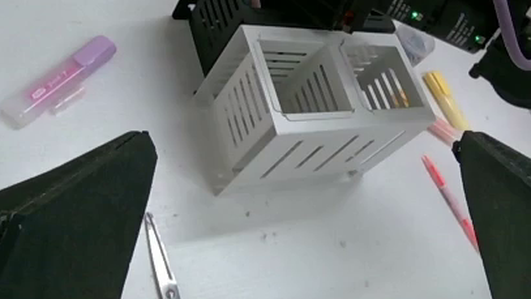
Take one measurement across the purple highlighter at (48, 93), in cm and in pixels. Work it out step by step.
Physical size ≈ 11.5 cm
Opposite edges: (11, 120), (115, 46)
Size in pixels = sqrt((115 - 11)^2 + (120 - 46)^2) = 128 px
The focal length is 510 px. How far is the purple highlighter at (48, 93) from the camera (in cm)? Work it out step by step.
Distance = focal length * physical size / size in pixels = 510 * 11.5 / 128 = 45.8 cm
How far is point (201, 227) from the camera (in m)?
0.460
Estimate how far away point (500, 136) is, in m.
0.787
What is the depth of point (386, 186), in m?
0.607
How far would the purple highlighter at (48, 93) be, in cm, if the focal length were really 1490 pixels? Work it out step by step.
Distance = focal length * physical size / size in pixels = 1490 * 11.5 / 128 = 133.9 cm
